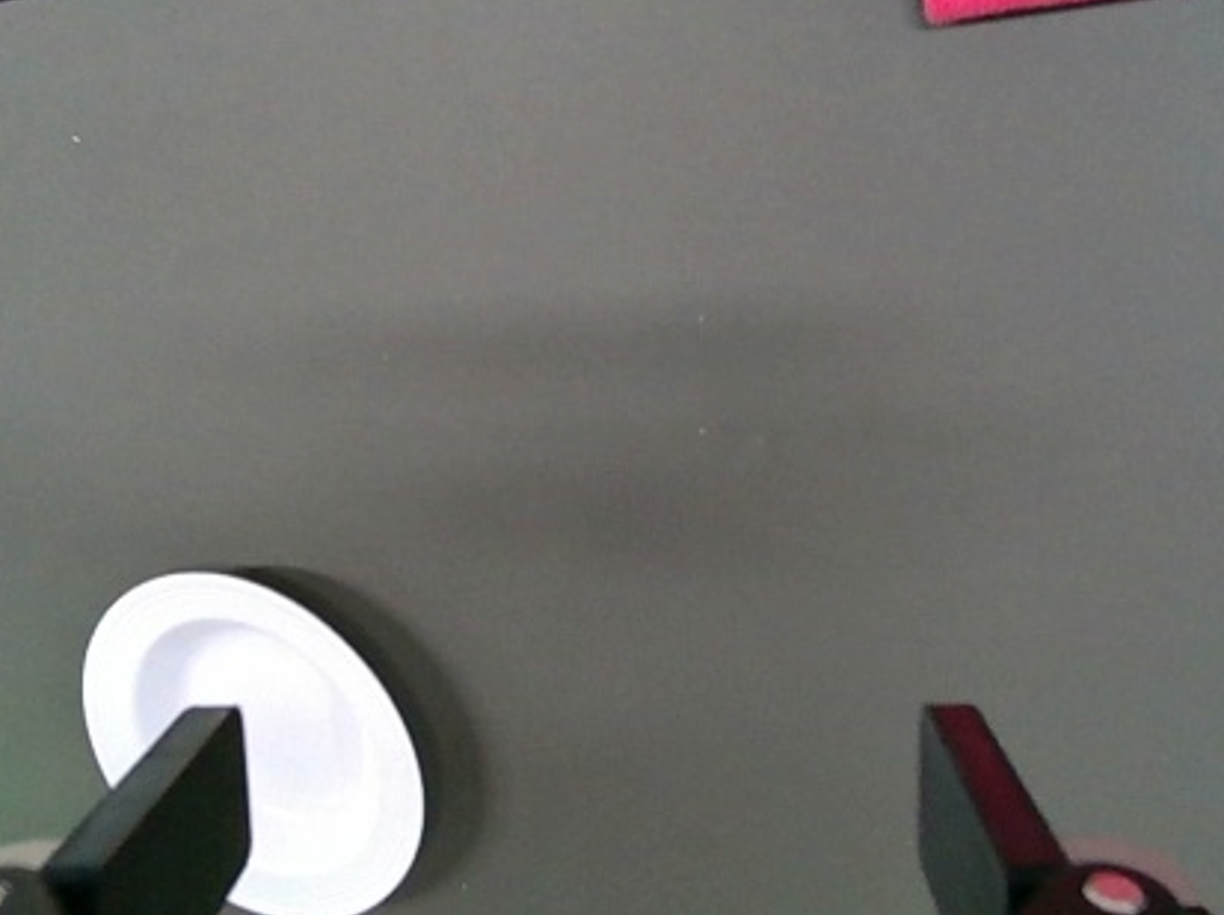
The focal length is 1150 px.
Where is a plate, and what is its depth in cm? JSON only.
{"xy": [191, 641], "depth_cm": 63.9}
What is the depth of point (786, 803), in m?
0.57
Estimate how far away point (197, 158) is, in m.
0.57
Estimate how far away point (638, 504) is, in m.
0.55
